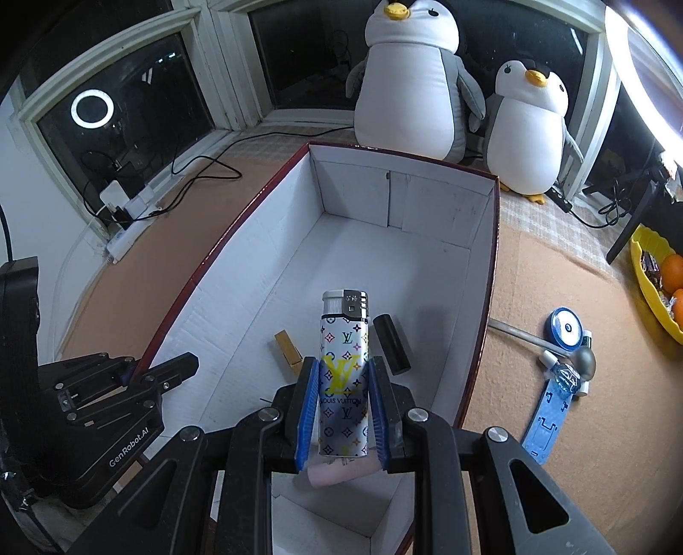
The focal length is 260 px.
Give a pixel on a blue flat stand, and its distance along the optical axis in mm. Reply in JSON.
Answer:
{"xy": [549, 421], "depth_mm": 164}

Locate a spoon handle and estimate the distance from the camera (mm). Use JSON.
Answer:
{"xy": [519, 335], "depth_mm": 213}

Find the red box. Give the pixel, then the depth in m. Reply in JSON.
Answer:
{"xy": [427, 201], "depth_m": 0.243}

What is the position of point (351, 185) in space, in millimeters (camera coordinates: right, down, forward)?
(9, -120, 266)

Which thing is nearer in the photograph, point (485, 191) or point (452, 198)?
point (485, 191)

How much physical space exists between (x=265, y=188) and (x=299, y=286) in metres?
0.106

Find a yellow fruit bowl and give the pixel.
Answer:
(652,292)

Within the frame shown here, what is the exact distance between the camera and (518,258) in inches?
10.19

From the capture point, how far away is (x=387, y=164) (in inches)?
8.82

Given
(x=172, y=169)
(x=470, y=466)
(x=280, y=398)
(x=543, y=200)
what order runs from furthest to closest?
(x=172, y=169)
(x=543, y=200)
(x=280, y=398)
(x=470, y=466)

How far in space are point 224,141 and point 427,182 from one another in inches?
20.79

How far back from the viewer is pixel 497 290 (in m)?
0.242

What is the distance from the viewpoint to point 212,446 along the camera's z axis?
64mm

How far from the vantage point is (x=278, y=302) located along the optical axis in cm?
26.1

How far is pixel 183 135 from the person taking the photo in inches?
17.50

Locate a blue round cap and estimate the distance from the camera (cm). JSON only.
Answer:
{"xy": [566, 327], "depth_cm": 19.7}

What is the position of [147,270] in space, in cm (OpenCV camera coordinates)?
(-29.8, -4.1, 31.9)

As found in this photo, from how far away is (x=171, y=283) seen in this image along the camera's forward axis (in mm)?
296

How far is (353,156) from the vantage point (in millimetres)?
231

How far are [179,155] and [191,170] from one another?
0.067 meters

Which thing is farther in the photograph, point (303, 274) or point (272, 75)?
point (272, 75)

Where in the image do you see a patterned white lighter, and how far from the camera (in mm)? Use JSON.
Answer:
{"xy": [344, 350], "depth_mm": 114}

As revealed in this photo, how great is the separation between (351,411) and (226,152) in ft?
1.880
